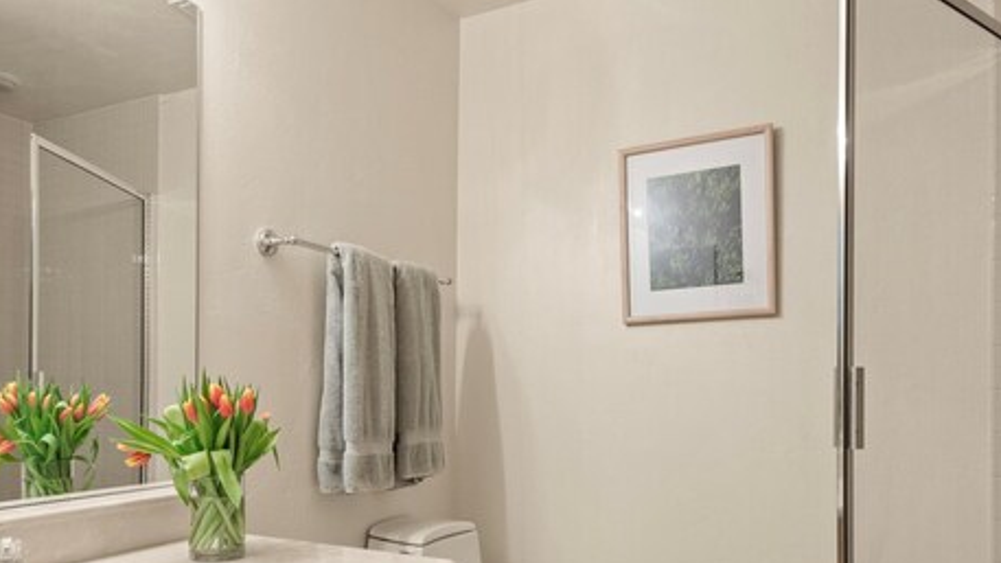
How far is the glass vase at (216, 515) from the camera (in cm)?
134.6
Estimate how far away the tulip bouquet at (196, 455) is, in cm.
136.8
